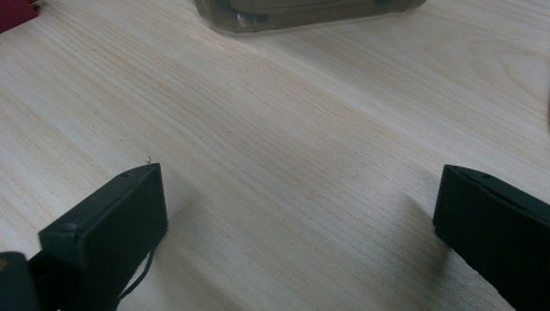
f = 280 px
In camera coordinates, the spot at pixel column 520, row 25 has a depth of 144 millimetres.
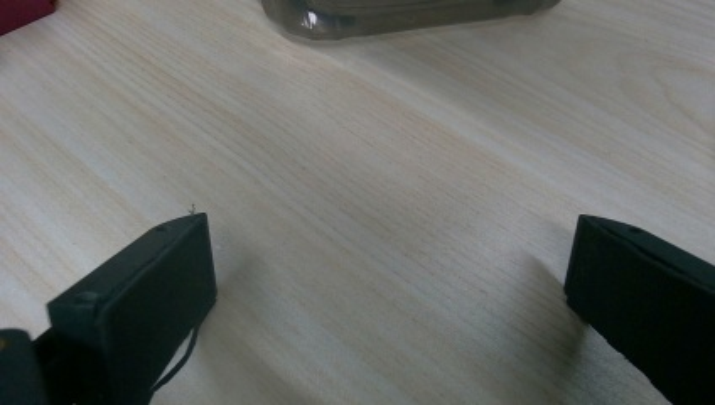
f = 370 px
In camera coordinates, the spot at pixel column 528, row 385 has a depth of 87 millimetres.
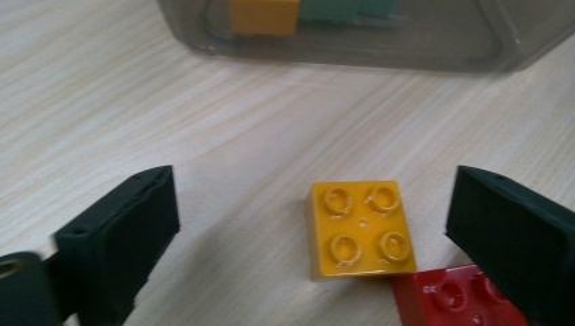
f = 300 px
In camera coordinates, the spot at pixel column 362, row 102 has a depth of 146 millimetres.
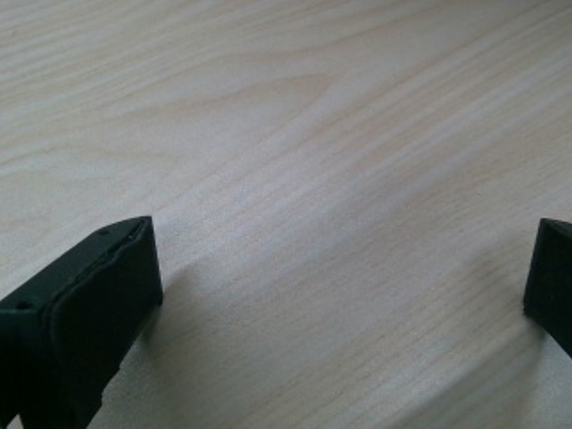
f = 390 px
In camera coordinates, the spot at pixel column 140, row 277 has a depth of 80 millimetres.
